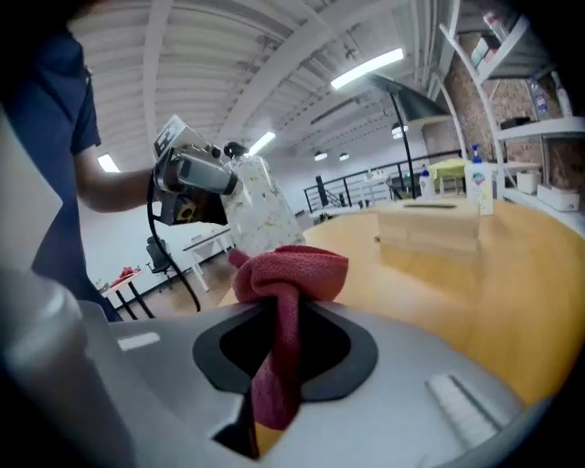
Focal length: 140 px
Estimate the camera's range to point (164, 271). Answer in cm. 237.8 centimetres.
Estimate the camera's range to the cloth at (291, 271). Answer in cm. 10.0 centimetres.
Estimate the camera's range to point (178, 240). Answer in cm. 288.3 centimetres.
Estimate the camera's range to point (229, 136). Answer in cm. 253.1 centimetres.
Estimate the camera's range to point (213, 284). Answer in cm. 203.6 centimetres.
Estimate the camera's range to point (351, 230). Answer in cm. 47.3 centimetres.
